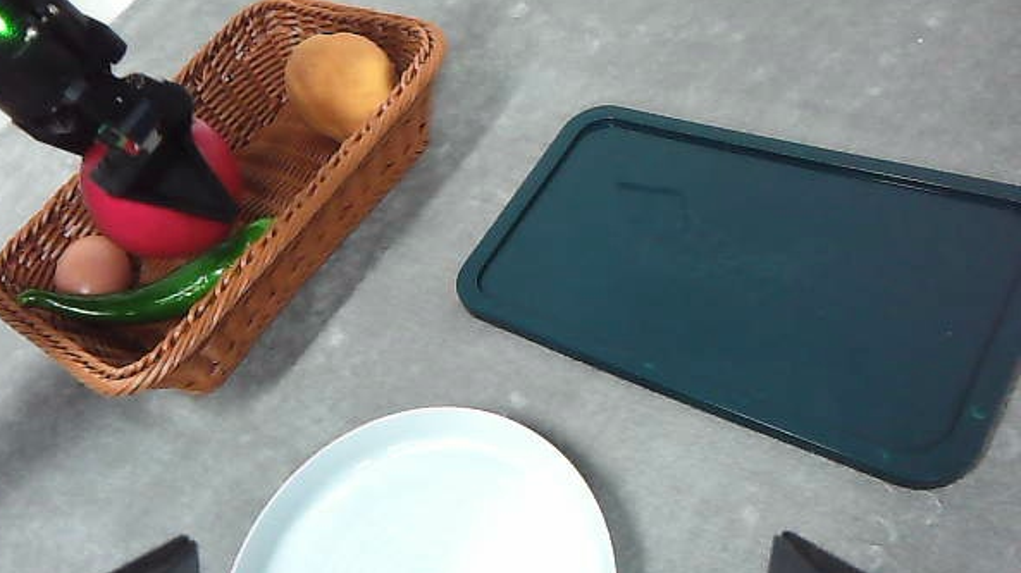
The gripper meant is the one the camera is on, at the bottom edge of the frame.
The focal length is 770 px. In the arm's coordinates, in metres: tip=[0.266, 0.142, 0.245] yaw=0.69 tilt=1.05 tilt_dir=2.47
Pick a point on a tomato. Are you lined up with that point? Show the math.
Tomato: pixel (147, 229)
Going straight down, the gripper lands: below the image
Gap right in the image ≈ -0.256 m
Gap up in the image ≈ 0.292 m
Image right, in the arm's axes = (cos(yaw), sin(yaw)) = (cos(0.69), sin(0.69)) = (0.771, 0.637)
Image up, in the arm's axes = (-sin(yaw), cos(yaw)) = (-0.637, 0.771)
Move = gap right * image right + gap up * image up = -0.256 * (0.771, 0.637) + 0.292 * (-0.637, 0.771) = (-0.383, 0.062) m
Goal = tip + move = (0.266, 0.142) + (-0.383, 0.062) = (-0.117, 0.204) m
Length of the move = sqrt((-0.383)^2 + 0.062^2) = 0.388 m
Lined up (within 0.02 m)? 0.388 >= 0.02, so no
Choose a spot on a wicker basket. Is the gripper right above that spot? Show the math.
Wicker basket: pixel (319, 186)
Going straight down, the gripper lands: below the image
Gap right in the image ≈ -0.144 m
Gap up in the image ≈ 0.292 m
Image right, in the arm's axes = (cos(yaw), sin(yaw)) = (cos(0.69), sin(0.69)) = (0.771, 0.637)
Image up, in the arm's axes = (-sin(yaw), cos(yaw)) = (-0.637, 0.771)
Move = gap right * image right + gap up * image up = -0.144 * (0.771, 0.637) + 0.292 * (-0.637, 0.771) = (-0.297, 0.133) m
Goal = tip + move = (0.266, 0.142) + (-0.297, 0.133) = (-0.031, 0.275) m
Length of the move = sqrt((-0.297)^2 + 0.133^2) = 0.325 m
Lined up (within 0.02 m)? 0.325 >= 0.02, so no
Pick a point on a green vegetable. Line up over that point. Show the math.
Green vegetable: pixel (166, 298)
Going straight down, the gripper lands: below the image
Gap right in the image ≈ -0.254 m
Gap up in the image ≈ 0.261 m
Image right, in the arm's axes = (cos(yaw), sin(yaw)) = (cos(0.69), sin(0.69)) = (0.771, 0.637)
Image up, in the arm's axes = (-sin(yaw), cos(yaw)) = (-0.637, 0.771)
Move = gap right * image right + gap up * image up = -0.254 * (0.771, 0.637) + 0.261 * (-0.637, 0.771) = (-0.362, 0.039) m
Goal = tip + move = (0.266, 0.142) + (-0.362, 0.039) = (-0.096, 0.181) m
Length of the move = sqrt((-0.362)^2 + 0.039^2) = 0.364 m
Lined up before the move (within 0.02 m)? 0.364 >= 0.02, so no
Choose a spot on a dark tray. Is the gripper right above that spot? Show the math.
Dark tray: pixel (820, 296)
Going straight down, the gripper lands: below the image
Gap right in the image ≈ 0.097 m
Gap up in the image ≈ 0.203 m
Image right, in the arm's axes = (cos(yaw), sin(yaw)) = (cos(0.69), sin(0.69)) = (0.771, 0.637)
Image up, in the arm's axes = (-sin(yaw), cos(yaw)) = (-0.637, 0.771)
Move = gap right * image right + gap up * image up = 0.097 * (0.771, 0.637) + 0.203 * (-0.637, 0.771) = (-0.055, 0.218) m
Goal = tip + move = (0.266, 0.142) + (-0.055, 0.218) = (0.211, 0.360) m
Length of the move = sqrt((-0.055)^2 + 0.218^2) = 0.225 m
Lined up (within 0.02 m)? 0.225 >= 0.02, so no
